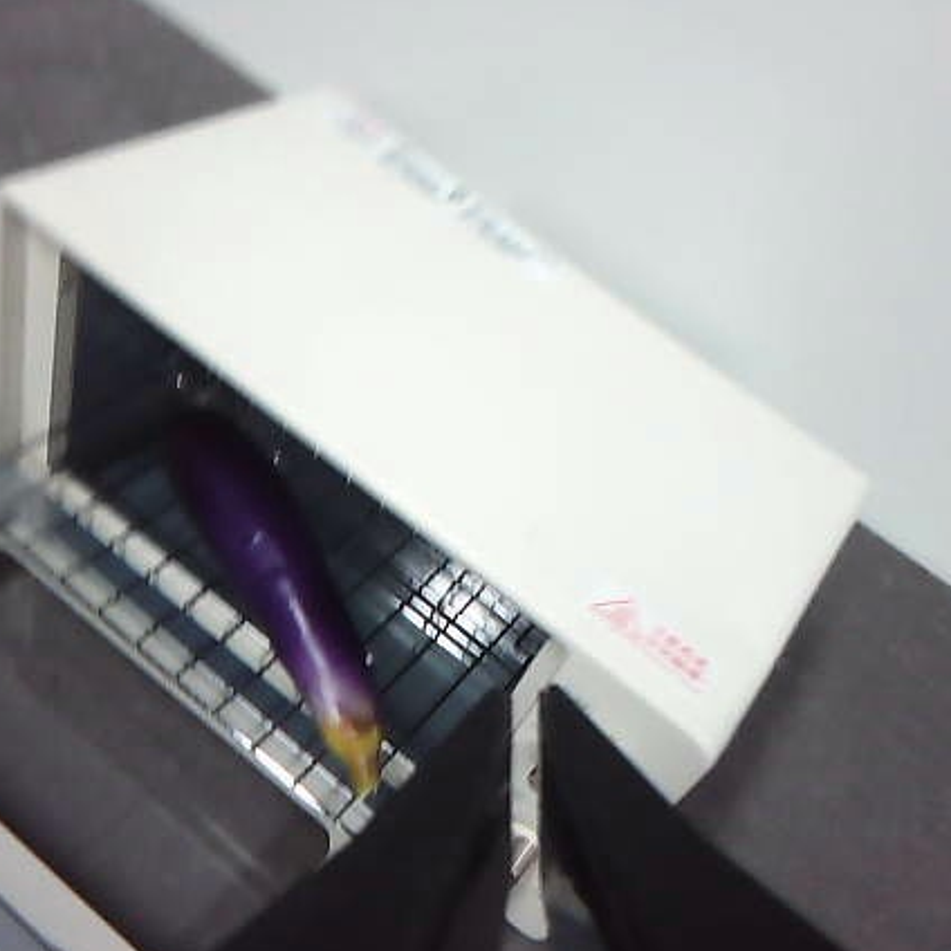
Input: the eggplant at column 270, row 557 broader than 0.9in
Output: yes
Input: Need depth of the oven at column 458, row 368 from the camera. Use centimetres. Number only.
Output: 43.9
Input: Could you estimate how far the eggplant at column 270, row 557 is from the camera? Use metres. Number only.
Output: 0.466
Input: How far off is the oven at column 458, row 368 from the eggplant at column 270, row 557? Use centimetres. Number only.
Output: 12.5
